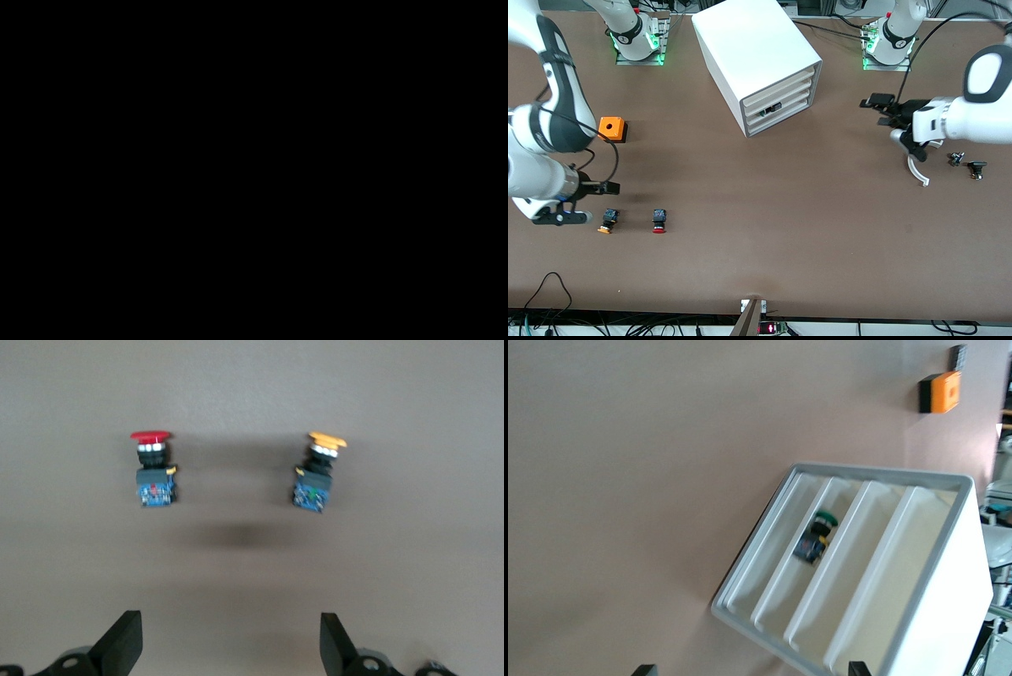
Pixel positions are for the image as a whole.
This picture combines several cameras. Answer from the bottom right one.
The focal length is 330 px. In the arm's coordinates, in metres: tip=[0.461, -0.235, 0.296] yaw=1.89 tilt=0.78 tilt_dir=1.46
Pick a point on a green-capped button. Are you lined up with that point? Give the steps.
Green-capped button: pixel (813, 537)
Going straight down, the gripper lands at: (588, 531)
Error right in the picture ~ 0.265 m
Error up in the picture ~ -0.050 m
Picture right, in the arm's axes = (cos(yaw), sin(yaw)) = (cos(1.89), sin(1.89)) = (-0.314, 0.949)
Picture up, in the arm's axes = (-sin(yaw), cos(yaw)) = (-0.949, -0.314)
Move = error right * picture right + error up * picture up = 0.265 * (-0.314, 0.949) + (-0.050) * (-0.949, -0.314) = (-0.036, 0.267) m
Target = tip + move = (0.461, -0.235) + (-0.036, 0.267) = (0.425, 0.032) m
Length of the move = sqrt((-0.036)**2 + 0.267**2) = 0.269 m
Lined up (within 0.02 m)? 0.269 >= 0.02, so no
